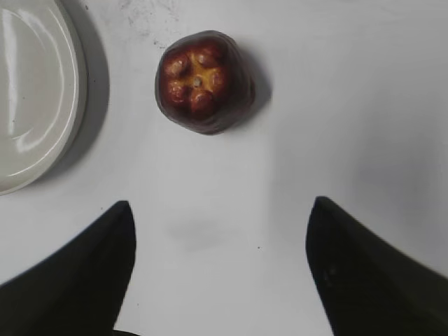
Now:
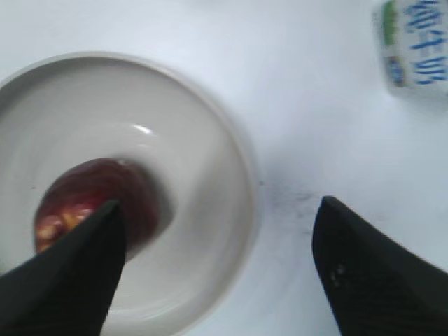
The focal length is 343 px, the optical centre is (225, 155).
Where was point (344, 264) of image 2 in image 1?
on the gripper
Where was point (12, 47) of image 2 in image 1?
out of view
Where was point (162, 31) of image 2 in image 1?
out of view
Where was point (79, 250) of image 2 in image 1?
on the gripper
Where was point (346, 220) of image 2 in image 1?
on the gripper
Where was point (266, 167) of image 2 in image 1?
out of view
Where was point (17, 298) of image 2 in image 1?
on the gripper
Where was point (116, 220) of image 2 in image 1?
on the gripper
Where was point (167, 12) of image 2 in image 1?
out of view
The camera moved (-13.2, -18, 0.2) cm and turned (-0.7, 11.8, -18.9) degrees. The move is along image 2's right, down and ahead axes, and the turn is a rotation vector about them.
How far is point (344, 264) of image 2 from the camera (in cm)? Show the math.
Match in image 1: it moves with the camera, so can't triangulate
Estimated depth ≈ 10.1 cm
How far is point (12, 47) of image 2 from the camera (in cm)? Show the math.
Match in image 1: out of view, so can't triangulate
Estimated depth ≈ 24.6 cm
